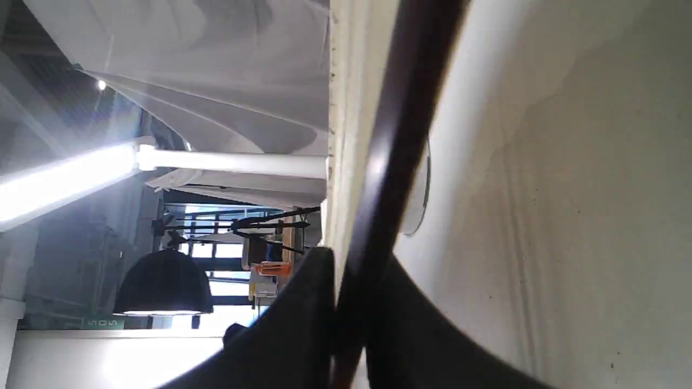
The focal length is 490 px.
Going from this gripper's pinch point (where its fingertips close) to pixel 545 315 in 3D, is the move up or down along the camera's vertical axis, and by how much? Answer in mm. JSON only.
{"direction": "down", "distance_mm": 61}

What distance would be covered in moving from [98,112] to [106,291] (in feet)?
6.594

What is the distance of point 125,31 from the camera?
173.7 centimetres

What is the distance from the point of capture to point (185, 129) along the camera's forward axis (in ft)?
7.868

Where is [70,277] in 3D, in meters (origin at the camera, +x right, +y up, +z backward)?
(-2.775, -1.106, -4.906)

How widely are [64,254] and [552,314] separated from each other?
5450 mm

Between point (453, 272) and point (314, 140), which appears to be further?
point (314, 140)

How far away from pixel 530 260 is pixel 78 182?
1.240ft

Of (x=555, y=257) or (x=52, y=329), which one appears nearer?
(x=555, y=257)

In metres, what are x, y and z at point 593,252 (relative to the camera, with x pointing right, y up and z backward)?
(0.126, -0.045, -0.258)

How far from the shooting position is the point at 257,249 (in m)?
3.518

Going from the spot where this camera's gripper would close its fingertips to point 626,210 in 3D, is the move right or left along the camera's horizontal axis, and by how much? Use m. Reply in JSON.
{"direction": "right", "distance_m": 0.130}

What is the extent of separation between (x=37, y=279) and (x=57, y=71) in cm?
183.1

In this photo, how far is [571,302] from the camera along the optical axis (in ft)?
0.903

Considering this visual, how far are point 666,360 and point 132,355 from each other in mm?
4618

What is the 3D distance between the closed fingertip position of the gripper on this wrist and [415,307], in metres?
0.036

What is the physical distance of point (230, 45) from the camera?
1787 millimetres

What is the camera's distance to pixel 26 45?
349.9cm

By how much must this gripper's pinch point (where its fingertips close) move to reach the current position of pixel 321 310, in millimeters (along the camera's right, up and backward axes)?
(-5, 4, 34)

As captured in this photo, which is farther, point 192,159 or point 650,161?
point 192,159

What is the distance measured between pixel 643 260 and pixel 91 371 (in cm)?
468.2

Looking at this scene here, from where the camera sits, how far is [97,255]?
5.369 metres

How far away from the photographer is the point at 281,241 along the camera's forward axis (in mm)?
3388

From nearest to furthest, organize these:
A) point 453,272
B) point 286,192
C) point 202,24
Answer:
point 453,272
point 202,24
point 286,192

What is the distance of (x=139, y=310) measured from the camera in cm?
353.6

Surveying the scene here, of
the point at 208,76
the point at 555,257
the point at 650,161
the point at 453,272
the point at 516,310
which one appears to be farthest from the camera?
the point at 208,76

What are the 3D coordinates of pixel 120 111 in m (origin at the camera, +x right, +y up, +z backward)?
(-2.508, 0.591, -5.396)
